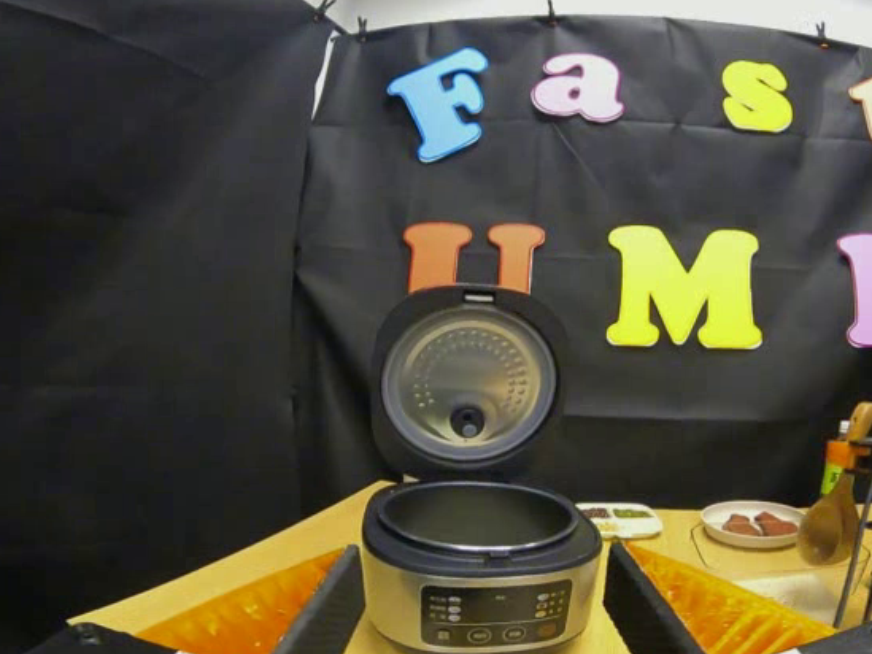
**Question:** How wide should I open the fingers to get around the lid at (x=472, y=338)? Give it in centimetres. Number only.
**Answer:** 18.9

